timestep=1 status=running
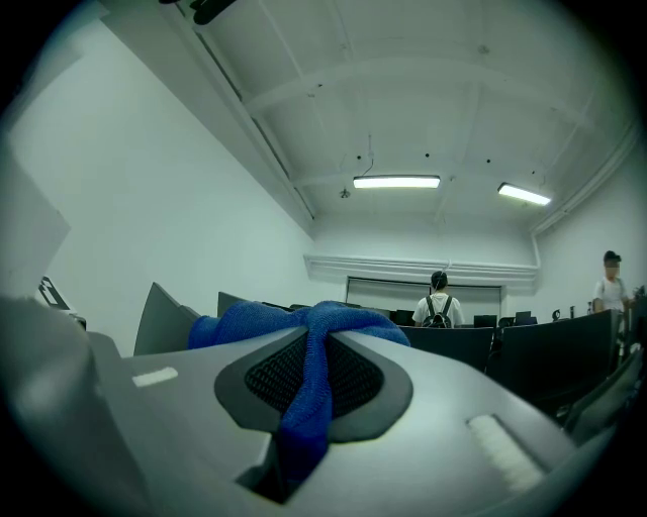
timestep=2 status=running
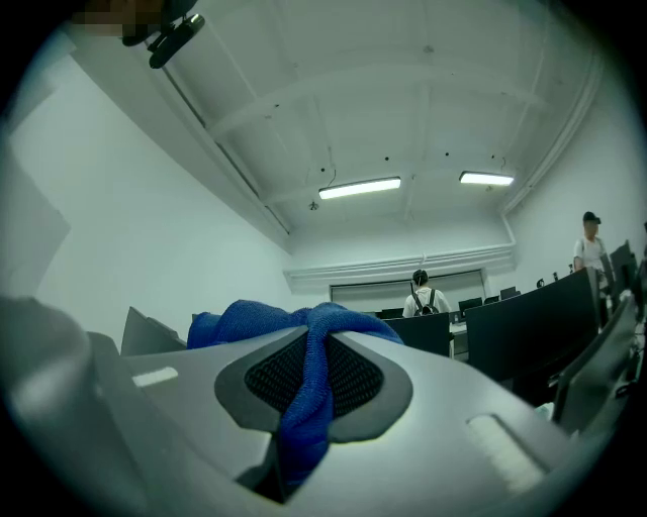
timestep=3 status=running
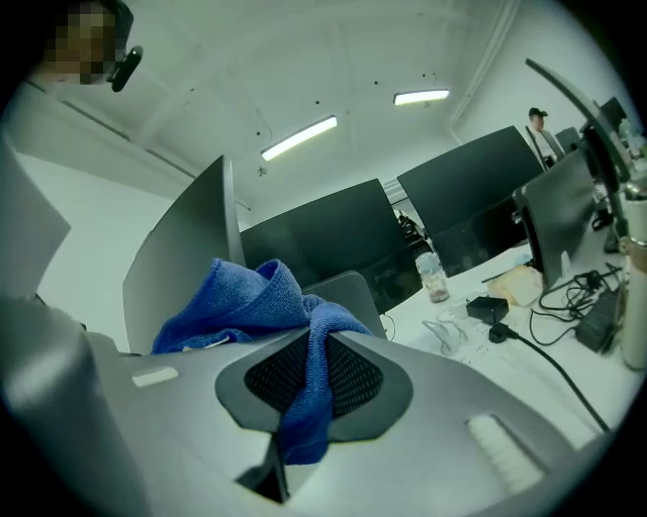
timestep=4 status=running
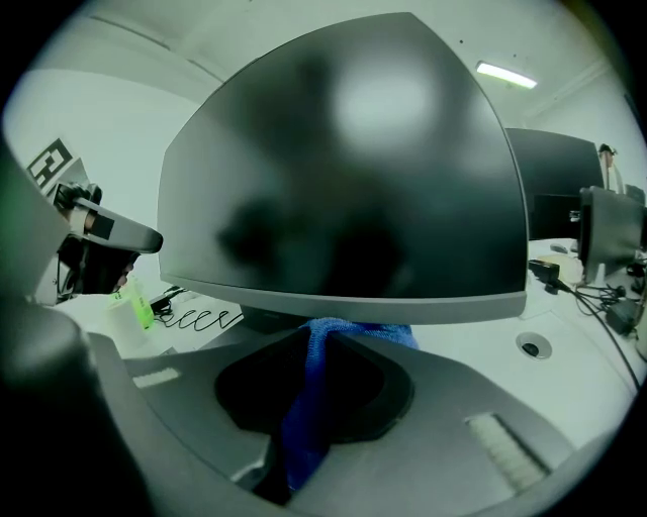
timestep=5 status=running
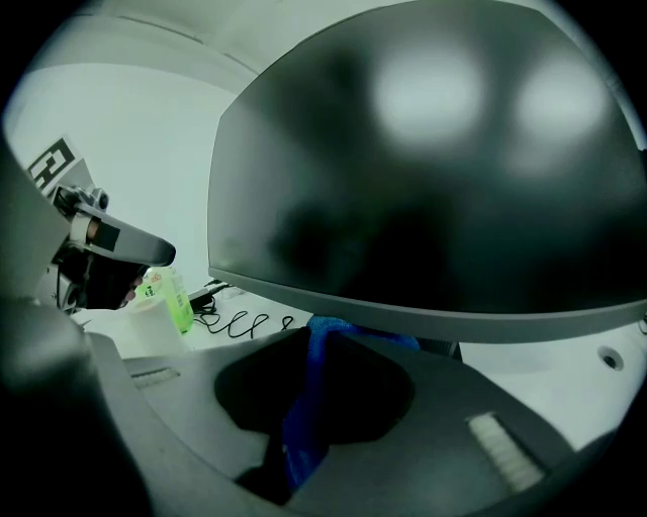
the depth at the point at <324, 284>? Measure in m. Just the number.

0.11

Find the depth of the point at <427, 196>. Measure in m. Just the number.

0.07

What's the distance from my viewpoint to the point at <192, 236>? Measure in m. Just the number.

0.52

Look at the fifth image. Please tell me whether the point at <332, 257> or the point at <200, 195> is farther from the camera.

point at <200, 195>

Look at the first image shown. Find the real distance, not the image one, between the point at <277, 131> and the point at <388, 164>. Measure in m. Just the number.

1.90

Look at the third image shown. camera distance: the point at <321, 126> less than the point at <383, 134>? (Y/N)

Y

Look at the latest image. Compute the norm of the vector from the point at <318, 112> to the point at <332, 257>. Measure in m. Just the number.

0.12

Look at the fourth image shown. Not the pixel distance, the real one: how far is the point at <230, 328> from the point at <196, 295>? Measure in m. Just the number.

0.34

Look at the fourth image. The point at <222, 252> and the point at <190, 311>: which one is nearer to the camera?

point at <222, 252>

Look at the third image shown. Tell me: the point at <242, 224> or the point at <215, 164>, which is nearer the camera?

point at <215, 164>

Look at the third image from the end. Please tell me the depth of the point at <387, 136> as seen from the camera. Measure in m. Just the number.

2.77

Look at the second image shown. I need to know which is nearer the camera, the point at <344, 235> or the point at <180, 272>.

point at <180, 272>

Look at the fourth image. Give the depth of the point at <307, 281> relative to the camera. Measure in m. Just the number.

0.11

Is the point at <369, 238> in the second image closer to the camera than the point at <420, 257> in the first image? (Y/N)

N

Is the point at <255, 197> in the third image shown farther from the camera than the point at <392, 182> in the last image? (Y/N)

Y

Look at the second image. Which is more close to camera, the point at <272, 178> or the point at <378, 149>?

point at <378, 149>

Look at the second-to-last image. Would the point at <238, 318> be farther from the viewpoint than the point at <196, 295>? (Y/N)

N

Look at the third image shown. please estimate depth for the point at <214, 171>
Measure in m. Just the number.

0.14

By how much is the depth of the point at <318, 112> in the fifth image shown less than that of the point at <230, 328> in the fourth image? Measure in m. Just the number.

0.15

